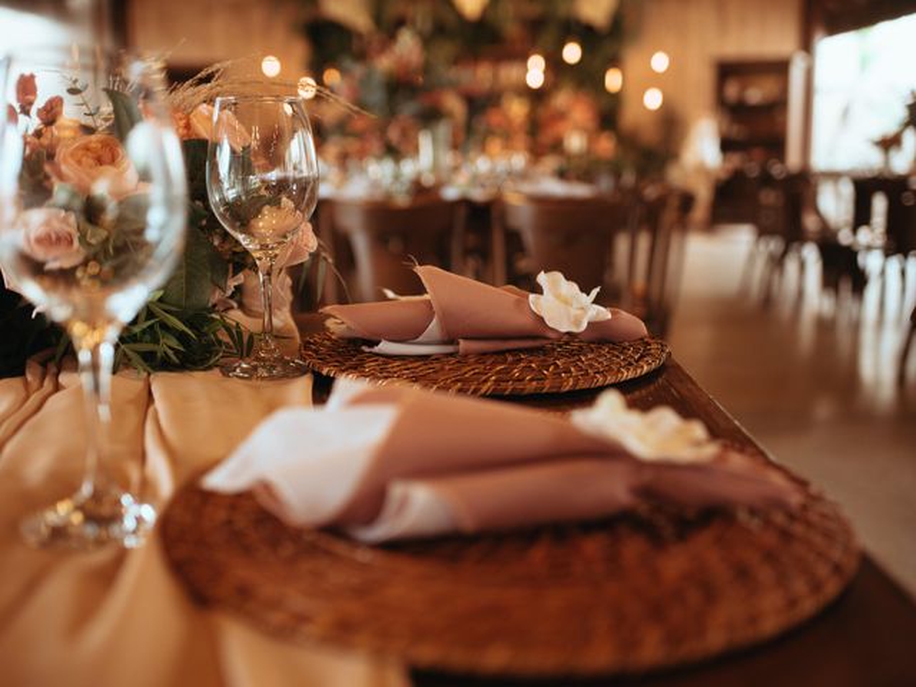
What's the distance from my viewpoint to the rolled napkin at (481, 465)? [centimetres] Its depth is about 75.8 centimetres.
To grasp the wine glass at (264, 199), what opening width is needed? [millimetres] About 74 millimetres across.
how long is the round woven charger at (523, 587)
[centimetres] Around 31.6 centimetres, longest side.
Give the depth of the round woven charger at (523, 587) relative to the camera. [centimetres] Maybe 69.6 centimetres.
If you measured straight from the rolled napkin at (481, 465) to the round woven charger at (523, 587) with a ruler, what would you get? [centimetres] Around 8.3 centimetres.
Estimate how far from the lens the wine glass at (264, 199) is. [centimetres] That's 103.3 centimetres.
